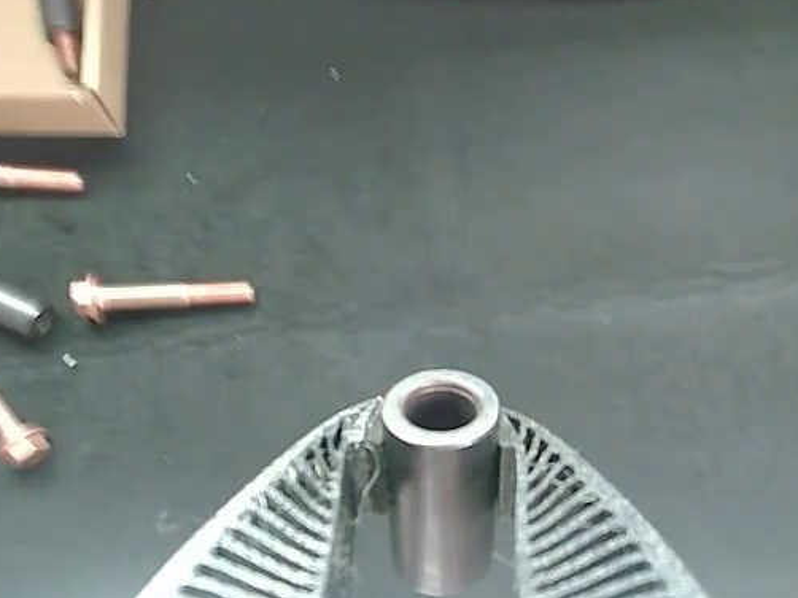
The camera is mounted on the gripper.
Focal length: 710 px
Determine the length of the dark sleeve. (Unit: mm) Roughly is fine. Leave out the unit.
44
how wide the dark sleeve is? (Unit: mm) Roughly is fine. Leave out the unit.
21
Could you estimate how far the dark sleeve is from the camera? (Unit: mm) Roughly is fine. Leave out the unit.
128
